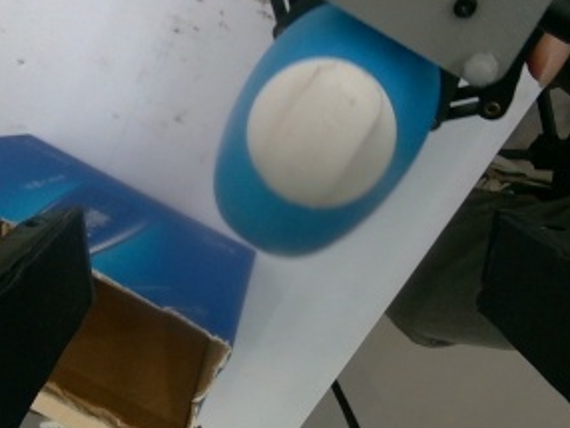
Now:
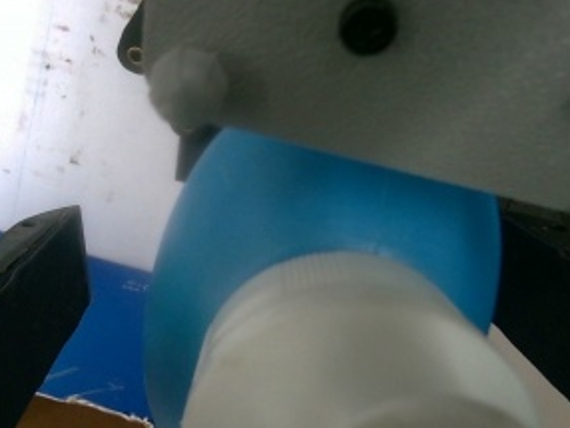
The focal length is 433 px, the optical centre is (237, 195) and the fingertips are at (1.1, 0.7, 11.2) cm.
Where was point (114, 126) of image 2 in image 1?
[222, 94]
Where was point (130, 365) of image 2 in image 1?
[213, 299]
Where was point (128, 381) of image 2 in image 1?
[212, 309]
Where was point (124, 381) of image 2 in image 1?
[209, 308]
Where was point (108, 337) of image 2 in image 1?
[192, 273]
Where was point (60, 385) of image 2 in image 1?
[156, 296]
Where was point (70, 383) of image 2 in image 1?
[164, 297]
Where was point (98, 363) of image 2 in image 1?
[187, 289]
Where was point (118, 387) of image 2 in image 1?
[203, 311]
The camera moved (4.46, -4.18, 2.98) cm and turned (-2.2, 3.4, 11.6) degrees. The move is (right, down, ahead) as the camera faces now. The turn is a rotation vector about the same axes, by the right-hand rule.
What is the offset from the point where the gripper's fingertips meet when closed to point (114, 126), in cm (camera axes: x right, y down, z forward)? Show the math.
In image 1: (222, 94)
Lens distortion: small
With the camera's turn undone = (222, 94) rotated by (2.2, -3.4, -11.6) degrees = (174, 84)
Parallax in x = 174 − 114 = 60 px
Pixels from centre = 174 − 237 = -63 px
Depth = (focal length × move right − pixels from centre × move ahead) / parallax = (433 × 4.46 − (-63) × 2.98) / 60 = (1931.18 − (-187.74)) / 60 = 2118.92 / 60 = 35.3 cm
Right of the camera = (x − centre x) × depth / focal length = (114 − 237) × 35.3 / 433 = -10.0 cm
Down from the camera = (y − centre y) × depth / focal length = (126 − 195) × 35.3 / 433 = -5.6 cm
Offset = (right, down, depth) − fingertips = (-10.0, -5.6, 35.3) − (1.1, 0.7, 11.2) = (-11.1, -6.3, 24.1) cm
Between the fingers? no
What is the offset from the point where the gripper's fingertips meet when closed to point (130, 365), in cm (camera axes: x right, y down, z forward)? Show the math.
In image 1: (213, 299)
Lens distortion: small
With the camera's turn undone = (213, 299) rotated by (2.2, -3.4, -11.6) degrees = (207, 287)
Parallax in y = 287 − 365 = -78 px
Pixels from centre = 287 − 195 = 92 px
Depth = (focal length × move down − pixels from centre × move ahead) / parallax = (433 × (-4.18) − 92 × 2.98) / (-78) = (-1809.94 − 274.16) / (-78) = -2084.1 / (-78) = 26.7 cm
Right of the camera = (x − centre x) × depth / focal length = (130 − 237) × 26.7 / 433 = -6.6 cm
Down from the camera = (y − centre y) × depth / focal length = (365 − 195) × 26.7 / 433 = 10.5 cm
Offset = (right, down, depth) − fingertips = (-6.6, 10.5, 26.7) − (1.1, 0.7, 11.2) = (-7.7, 9.8, 15.5) cm
Between the fingers? no
